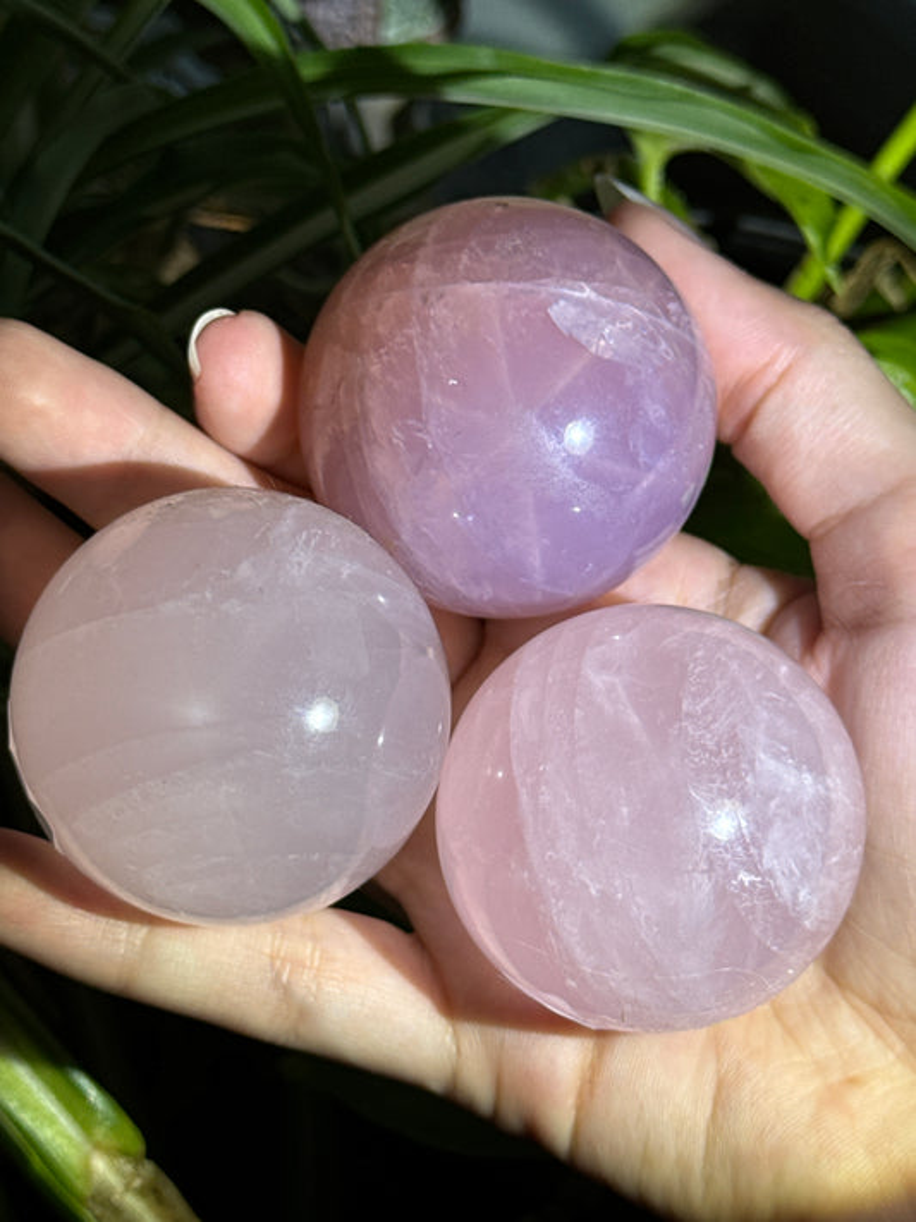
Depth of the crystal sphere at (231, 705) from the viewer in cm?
Approx. 22.5 cm
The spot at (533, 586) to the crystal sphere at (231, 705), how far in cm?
Approx. 4.9 cm
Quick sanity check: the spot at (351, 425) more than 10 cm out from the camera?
Yes
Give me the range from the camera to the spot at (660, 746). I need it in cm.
Approx. 23.2 cm
